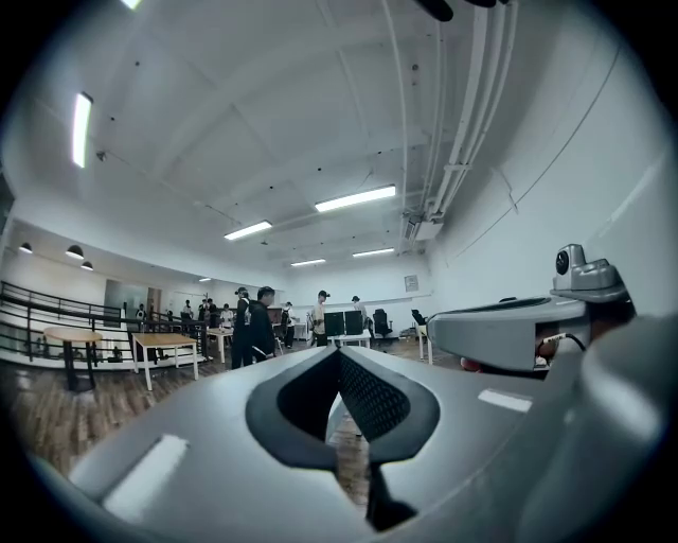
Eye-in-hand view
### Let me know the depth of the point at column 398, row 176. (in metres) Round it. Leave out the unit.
2.7

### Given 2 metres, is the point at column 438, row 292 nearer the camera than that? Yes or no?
No.

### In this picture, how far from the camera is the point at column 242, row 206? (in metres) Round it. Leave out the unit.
3.2

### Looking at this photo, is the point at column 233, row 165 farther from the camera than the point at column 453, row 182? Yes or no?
Yes.

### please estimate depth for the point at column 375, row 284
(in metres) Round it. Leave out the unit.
5.6

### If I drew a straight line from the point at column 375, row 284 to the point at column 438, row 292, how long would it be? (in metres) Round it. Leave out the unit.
2.1

